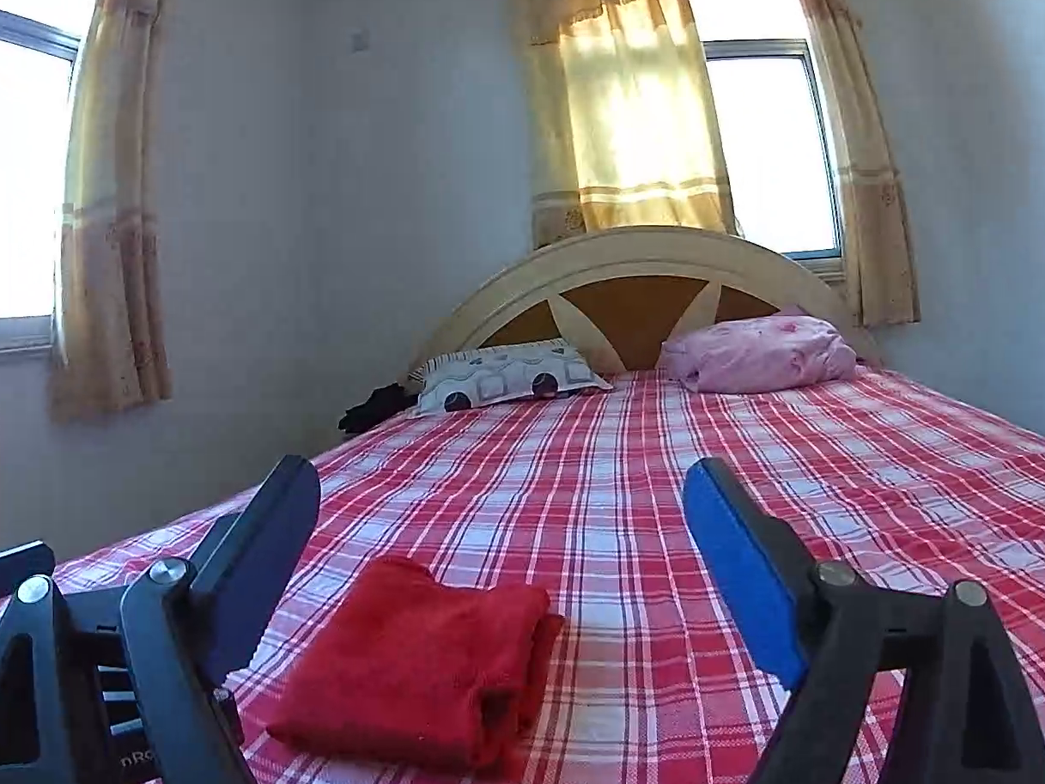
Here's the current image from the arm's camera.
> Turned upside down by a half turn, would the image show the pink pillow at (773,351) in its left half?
Yes.
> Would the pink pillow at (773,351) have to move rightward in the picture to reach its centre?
No.
